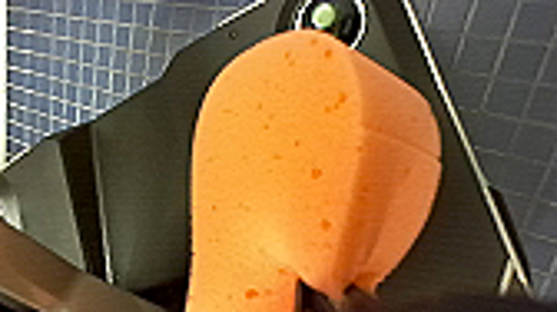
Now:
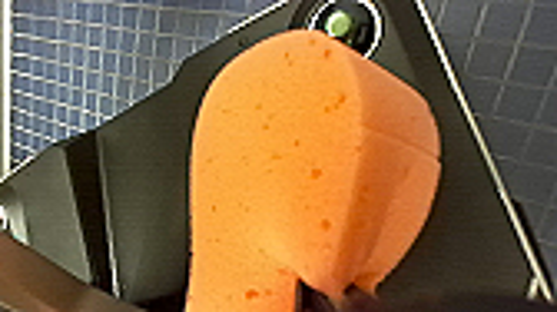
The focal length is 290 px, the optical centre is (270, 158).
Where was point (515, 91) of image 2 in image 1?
[503, 85]
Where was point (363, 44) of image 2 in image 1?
[348, 36]
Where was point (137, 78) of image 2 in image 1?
[129, 71]
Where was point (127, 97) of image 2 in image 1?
[120, 91]
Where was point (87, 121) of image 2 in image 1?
[79, 114]
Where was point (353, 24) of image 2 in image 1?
[338, 15]
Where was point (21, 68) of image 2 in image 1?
[13, 61]
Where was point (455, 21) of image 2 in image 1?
[445, 16]
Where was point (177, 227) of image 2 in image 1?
[170, 219]
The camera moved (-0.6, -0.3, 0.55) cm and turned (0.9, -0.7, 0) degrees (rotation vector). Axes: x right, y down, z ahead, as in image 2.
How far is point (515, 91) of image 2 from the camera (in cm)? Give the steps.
In image 1: (503, 85)
Lens distortion: small
With the camera's turn undone = (503, 85) rotated by (-0.9, 0.7, 0) degrees = (508, 89)
Shift in x = 508 - 515 = -7 px, too small to triangulate
Depth ≈ 40.2 cm
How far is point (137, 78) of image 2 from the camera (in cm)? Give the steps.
In image 1: (129, 71)
Lens distortion: small
With the camera's turn undone = (129, 71) rotated by (-0.9, 0.7, 0) degrees = (134, 76)
Shift in x = 134 - 137 = -3 px, too small to triangulate
Depth ≈ 64.6 cm
